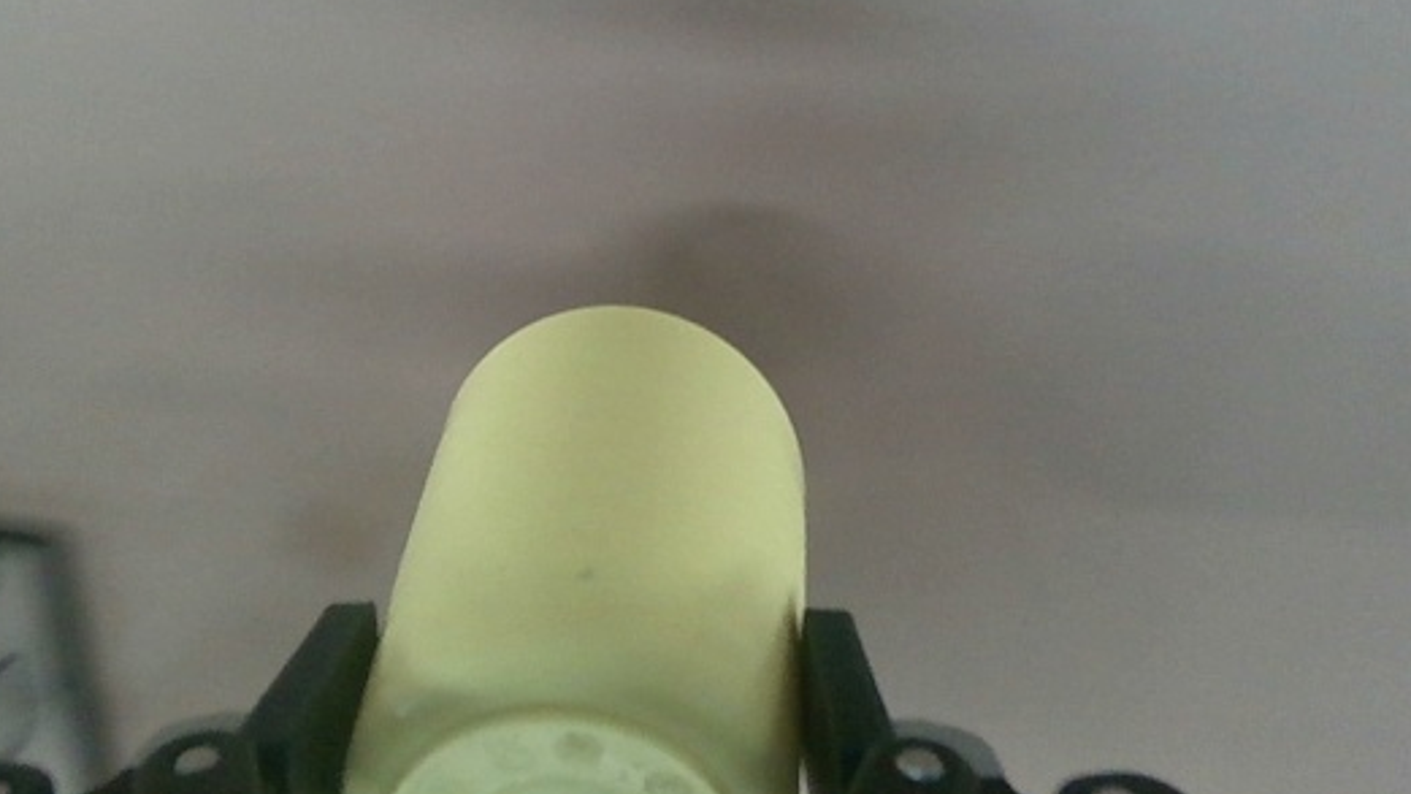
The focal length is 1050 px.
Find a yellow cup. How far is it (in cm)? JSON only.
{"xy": [578, 738], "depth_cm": 11.5}
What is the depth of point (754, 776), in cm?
11.9
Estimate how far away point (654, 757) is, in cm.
11.6
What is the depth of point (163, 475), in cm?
35.2
